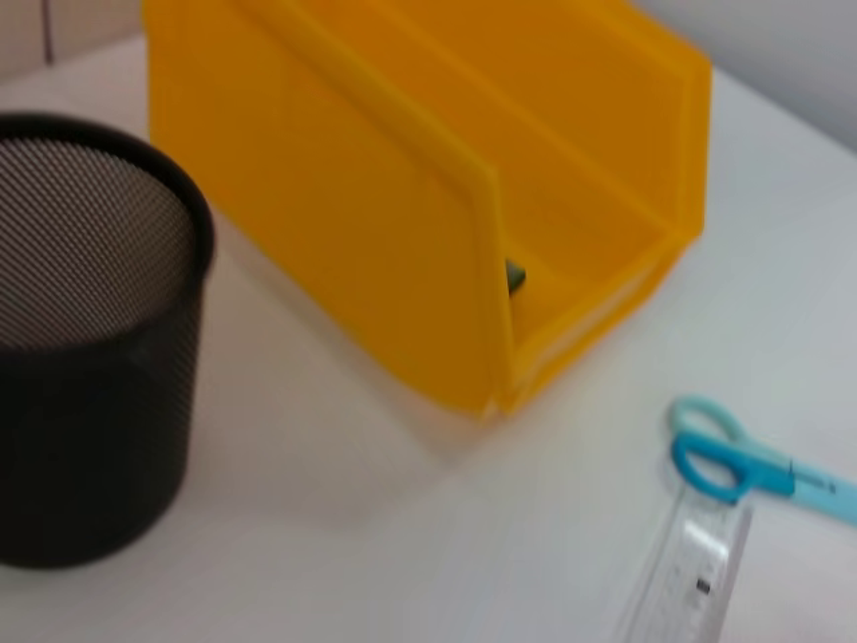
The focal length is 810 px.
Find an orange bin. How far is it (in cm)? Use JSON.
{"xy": [399, 146], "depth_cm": 26.0}
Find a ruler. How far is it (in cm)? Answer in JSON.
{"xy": [683, 606], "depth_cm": 30.4}
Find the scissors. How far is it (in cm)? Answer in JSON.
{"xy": [757, 468], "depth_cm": 34.9}
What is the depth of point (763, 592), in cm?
31.8
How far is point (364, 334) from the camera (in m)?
0.34
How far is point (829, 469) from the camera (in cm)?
37.1
